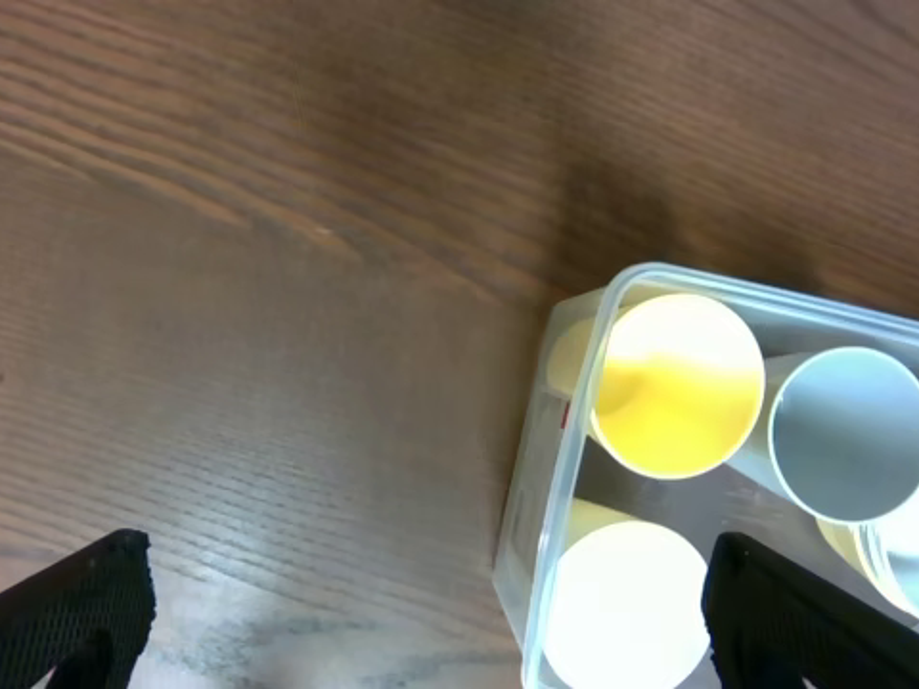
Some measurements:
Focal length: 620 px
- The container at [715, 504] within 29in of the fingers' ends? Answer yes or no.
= yes
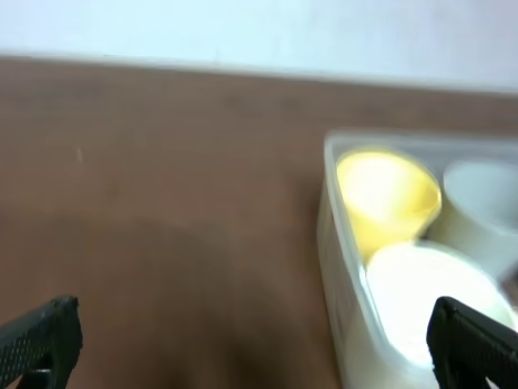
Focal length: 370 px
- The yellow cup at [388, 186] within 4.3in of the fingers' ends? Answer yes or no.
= no
